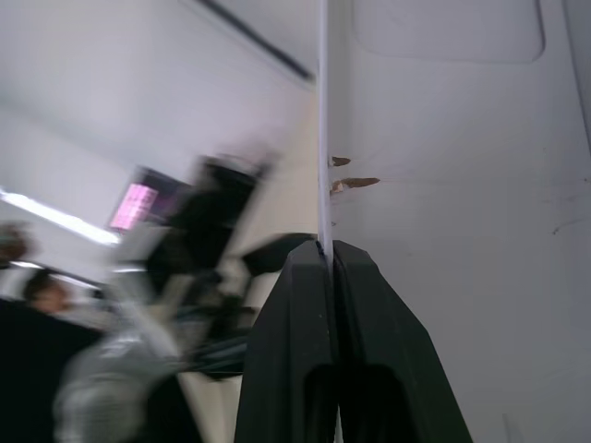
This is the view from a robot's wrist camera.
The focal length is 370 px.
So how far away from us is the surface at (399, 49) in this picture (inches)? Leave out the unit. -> 5.7
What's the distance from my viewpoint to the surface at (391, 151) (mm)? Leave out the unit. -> 129
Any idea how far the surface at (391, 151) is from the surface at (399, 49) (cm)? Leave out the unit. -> 4.7
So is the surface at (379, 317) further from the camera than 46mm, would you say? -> yes
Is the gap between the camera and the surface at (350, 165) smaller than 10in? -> yes
